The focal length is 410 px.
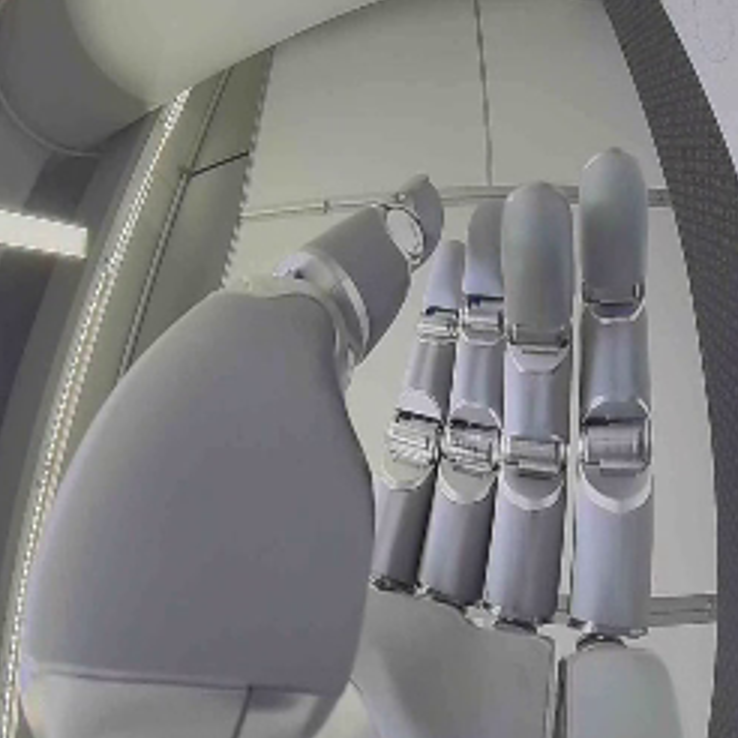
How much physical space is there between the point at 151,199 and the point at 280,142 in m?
0.92

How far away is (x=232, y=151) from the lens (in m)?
1.93

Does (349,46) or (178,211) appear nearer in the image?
(349,46)

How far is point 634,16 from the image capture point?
1.098 feet

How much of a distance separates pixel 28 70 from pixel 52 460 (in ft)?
4.66

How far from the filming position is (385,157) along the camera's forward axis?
1.24 metres

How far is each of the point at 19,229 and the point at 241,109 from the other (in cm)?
134.2

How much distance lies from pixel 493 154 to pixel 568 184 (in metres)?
0.24

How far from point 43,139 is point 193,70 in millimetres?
911

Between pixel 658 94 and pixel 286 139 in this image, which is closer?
pixel 658 94

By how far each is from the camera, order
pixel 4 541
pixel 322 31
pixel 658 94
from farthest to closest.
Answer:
1. pixel 322 31
2. pixel 4 541
3. pixel 658 94

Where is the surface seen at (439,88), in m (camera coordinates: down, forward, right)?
(-0.763, 1.259, 0.250)

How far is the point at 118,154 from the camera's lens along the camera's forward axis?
167.8cm

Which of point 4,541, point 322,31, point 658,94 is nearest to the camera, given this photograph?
point 658,94

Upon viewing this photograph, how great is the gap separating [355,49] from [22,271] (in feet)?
5.43

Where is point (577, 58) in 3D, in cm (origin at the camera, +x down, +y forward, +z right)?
(-83.7, 114.2, 72.6)

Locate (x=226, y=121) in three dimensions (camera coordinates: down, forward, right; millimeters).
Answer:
(-1105, 2018, -782)

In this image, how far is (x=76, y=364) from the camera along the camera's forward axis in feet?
4.95

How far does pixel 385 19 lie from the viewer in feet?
4.77

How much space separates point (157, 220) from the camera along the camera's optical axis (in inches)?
75.00

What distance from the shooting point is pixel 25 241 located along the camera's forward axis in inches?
40.74

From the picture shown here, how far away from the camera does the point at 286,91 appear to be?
4.895ft

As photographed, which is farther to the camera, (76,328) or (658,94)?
(76,328)
